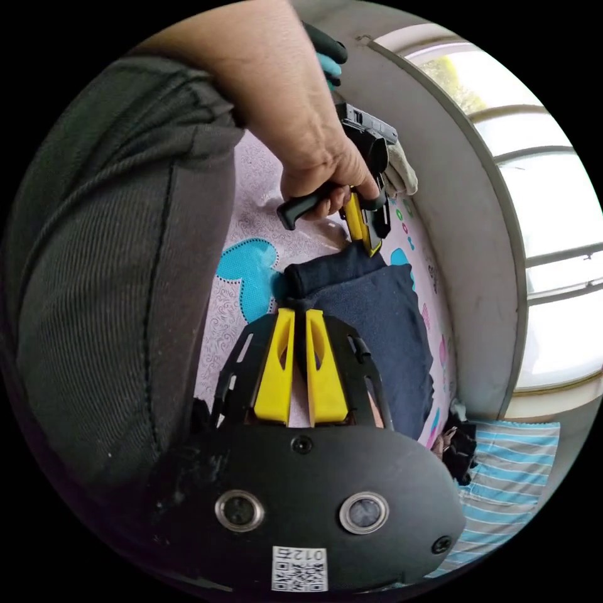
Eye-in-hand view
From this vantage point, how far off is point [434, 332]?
24.5 inches.
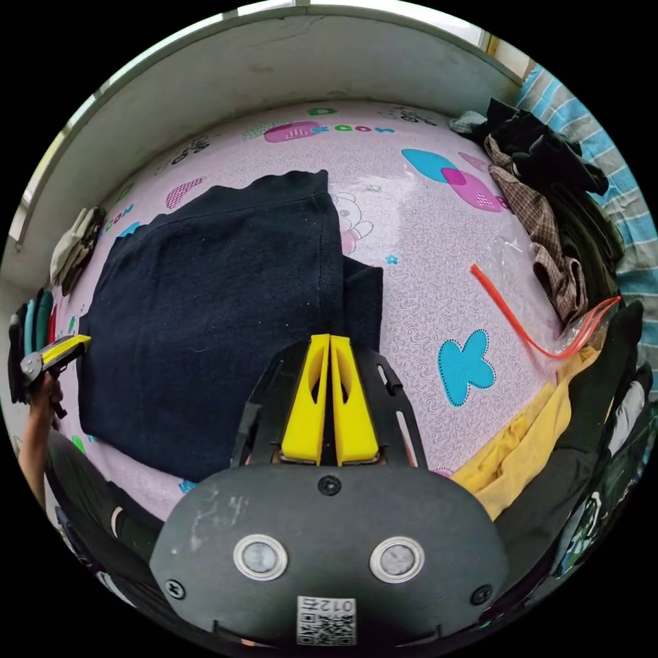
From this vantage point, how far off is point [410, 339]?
8.6 inches.
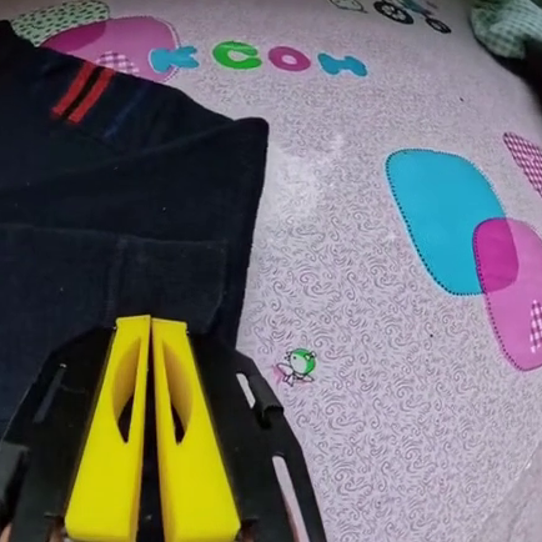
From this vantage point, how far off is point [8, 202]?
8.0 inches.
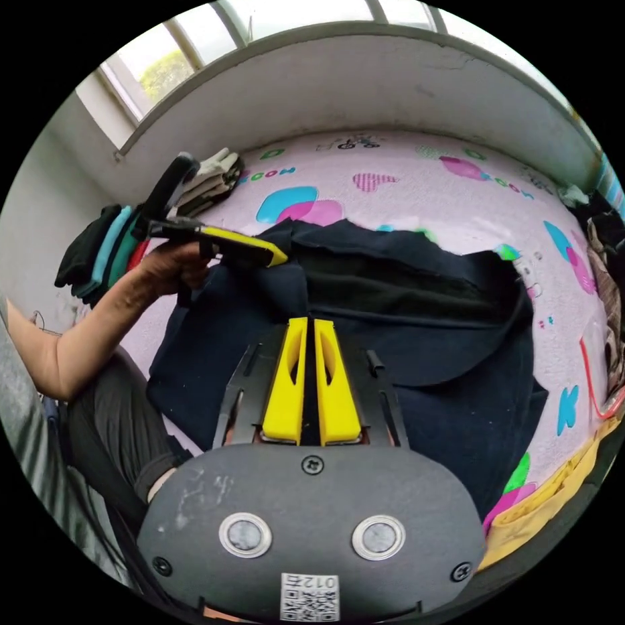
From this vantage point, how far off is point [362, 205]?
13.6 inches.
